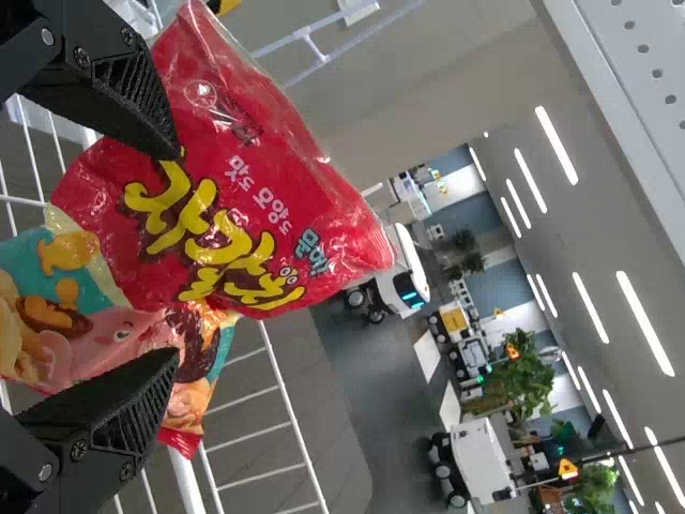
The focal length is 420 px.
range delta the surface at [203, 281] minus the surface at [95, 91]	6.3 cm.
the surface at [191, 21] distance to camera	19.0 cm.
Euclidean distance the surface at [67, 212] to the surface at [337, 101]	127.9 cm.
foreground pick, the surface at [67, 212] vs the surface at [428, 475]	The surface at [67, 212].
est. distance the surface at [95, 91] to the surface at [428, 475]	467.8 cm.
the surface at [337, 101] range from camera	138.0 cm.
